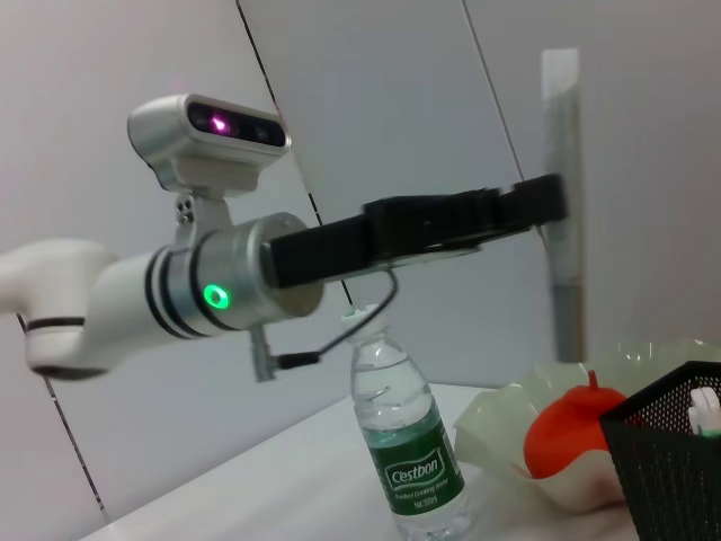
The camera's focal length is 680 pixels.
which of the fruit plate seen at x=507, y=434 and the spot at pixel x=251, y=494 does the camera see from farther away
Answer:
The spot at pixel x=251, y=494.
Is it the spot at pixel x=397, y=499 or the spot at pixel x=11, y=109 that's closer to the camera?
Answer:
The spot at pixel x=397, y=499.
The spot at pixel x=490, y=244 — depth? Answer in mm.
Answer:
712 mm.
Kindly provide the distance between the fruit plate seen at x=507, y=434 and the spot at pixel x=490, y=244. Answer in mm.
Answer:
216 mm.
